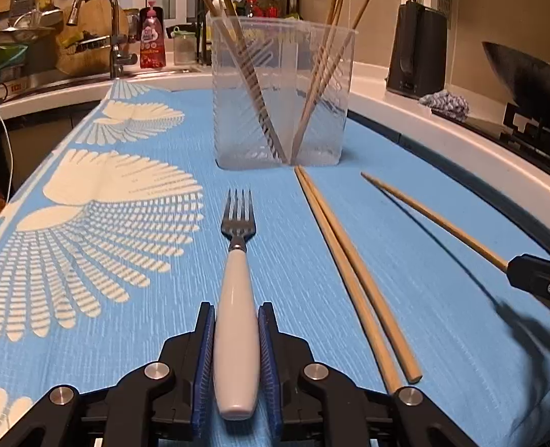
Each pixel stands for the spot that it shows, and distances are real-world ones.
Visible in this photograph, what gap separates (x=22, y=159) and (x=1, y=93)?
0.358 metres

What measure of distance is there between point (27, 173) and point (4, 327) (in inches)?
30.34

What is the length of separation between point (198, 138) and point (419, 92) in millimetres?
559

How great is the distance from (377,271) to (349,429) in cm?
14.4

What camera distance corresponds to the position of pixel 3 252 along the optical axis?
0.152 meters

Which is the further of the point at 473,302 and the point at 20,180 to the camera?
the point at 20,180

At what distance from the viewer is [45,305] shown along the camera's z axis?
0.439ft

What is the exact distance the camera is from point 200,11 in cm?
99.9

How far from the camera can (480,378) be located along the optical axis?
12.3cm

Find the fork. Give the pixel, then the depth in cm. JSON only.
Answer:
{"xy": [237, 258], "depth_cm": 17.5}

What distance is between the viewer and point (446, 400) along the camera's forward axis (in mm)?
113

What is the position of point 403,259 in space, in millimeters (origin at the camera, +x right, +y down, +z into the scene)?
(91, 25, 205)

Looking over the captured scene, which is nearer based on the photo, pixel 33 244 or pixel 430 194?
pixel 33 244

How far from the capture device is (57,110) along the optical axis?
0.601 m

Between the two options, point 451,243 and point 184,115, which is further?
point 184,115

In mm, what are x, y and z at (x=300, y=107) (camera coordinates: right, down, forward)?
(29, -120, 311)

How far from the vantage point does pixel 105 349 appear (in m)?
0.123

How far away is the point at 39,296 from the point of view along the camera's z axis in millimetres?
137

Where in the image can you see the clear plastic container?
(281, 91)
